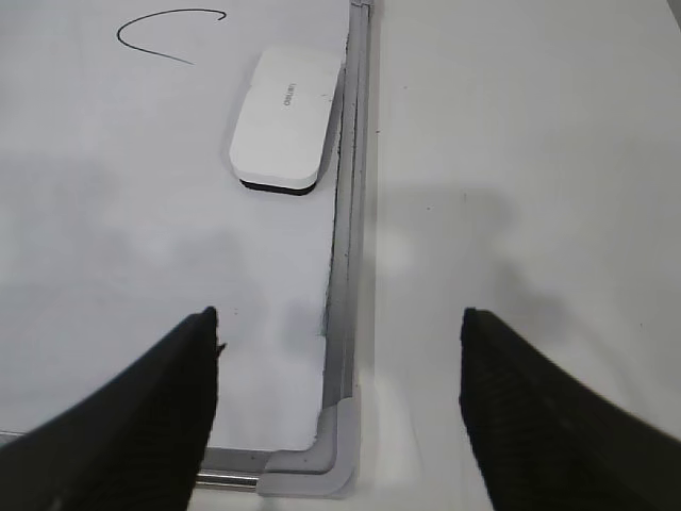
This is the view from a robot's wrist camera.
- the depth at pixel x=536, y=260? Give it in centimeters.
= 36.4
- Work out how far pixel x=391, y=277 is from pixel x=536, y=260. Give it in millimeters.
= 104
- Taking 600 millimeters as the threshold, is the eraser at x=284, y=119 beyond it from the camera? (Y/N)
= N
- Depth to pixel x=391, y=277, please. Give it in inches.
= 13.7
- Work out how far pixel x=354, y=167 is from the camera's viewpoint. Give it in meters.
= 0.391
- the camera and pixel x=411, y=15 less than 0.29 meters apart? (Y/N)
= N
